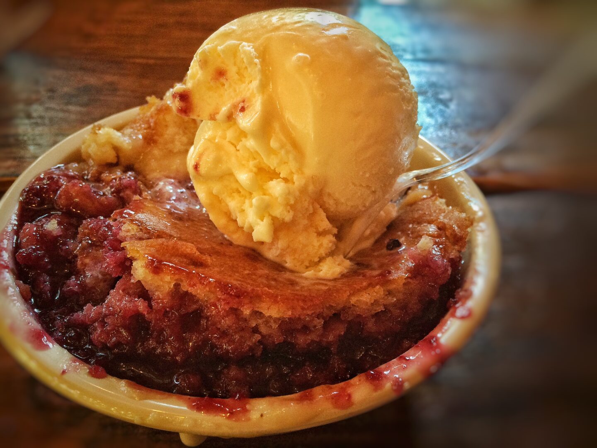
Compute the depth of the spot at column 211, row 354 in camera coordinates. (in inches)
5.2 inches

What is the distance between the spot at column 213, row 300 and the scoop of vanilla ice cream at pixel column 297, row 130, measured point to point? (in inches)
1.8 inches

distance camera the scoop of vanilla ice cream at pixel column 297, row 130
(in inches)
5.4 inches

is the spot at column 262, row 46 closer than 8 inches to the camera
Yes

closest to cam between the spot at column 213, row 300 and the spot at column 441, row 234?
The spot at column 213, row 300

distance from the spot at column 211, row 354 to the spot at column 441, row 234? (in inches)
2.6 inches

